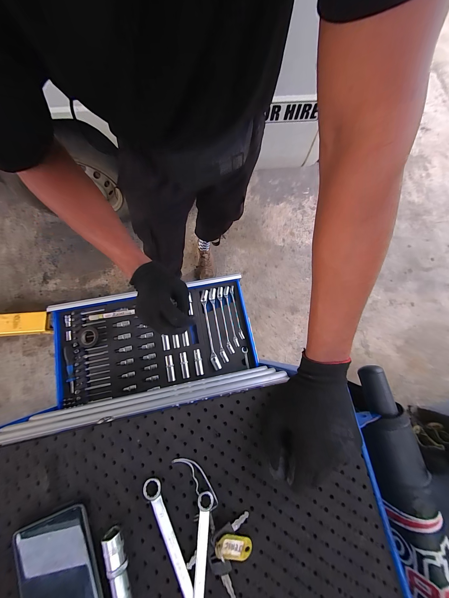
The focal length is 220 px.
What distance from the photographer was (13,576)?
247 millimetres

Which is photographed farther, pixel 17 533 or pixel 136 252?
pixel 136 252

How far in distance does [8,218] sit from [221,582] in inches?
78.70

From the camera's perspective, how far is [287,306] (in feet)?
4.396

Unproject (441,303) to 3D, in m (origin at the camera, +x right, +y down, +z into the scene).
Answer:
(1.481, 0.031, 1.500)

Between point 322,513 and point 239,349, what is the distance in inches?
17.79

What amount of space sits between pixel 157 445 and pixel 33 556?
0.525 ft

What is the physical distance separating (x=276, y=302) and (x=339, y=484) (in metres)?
1.088

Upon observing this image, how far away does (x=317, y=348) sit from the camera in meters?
0.265

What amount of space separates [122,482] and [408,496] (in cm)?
39.8

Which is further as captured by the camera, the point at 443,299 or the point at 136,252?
the point at 443,299

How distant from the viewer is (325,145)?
206mm

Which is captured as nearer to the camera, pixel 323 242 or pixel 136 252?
pixel 323 242

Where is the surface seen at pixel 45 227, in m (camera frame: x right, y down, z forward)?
(-1.142, -0.458, 1.398)

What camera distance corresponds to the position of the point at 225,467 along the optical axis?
283mm

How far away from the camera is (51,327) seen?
1.106 metres

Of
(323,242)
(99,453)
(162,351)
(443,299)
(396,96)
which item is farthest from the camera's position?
(443,299)

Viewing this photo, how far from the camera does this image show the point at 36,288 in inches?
51.09

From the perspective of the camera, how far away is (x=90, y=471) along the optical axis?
27.3cm

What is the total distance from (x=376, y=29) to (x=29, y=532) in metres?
0.545

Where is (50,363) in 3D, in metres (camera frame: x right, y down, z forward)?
(-0.958, 0.354, 1.209)

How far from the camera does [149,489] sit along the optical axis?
26.7cm

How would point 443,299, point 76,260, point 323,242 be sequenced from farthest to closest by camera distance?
1. point 443,299
2. point 76,260
3. point 323,242
